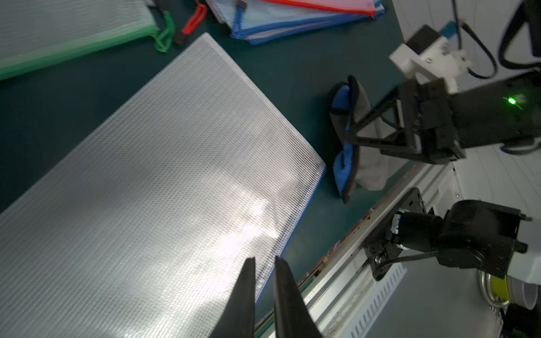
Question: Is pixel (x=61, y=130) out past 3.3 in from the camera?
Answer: yes

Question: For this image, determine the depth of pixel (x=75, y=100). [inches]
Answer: about 6.5 in

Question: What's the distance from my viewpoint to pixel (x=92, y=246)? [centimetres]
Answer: about 16.5 cm

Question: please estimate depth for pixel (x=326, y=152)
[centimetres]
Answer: about 30.1 cm

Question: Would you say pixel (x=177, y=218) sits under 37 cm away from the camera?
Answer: yes

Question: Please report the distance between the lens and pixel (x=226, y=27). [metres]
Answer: about 0.238 m

